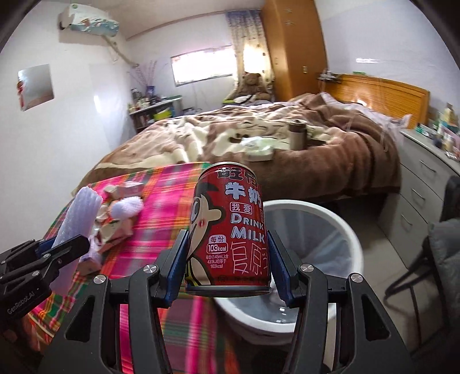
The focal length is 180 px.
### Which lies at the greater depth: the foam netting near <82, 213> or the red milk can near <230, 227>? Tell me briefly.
the foam netting

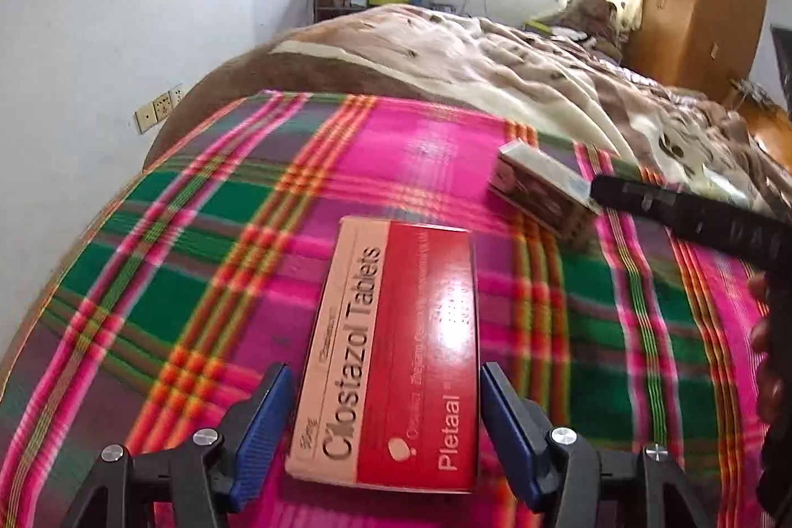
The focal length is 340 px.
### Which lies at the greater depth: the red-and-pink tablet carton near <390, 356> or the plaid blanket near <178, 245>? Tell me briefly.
the plaid blanket

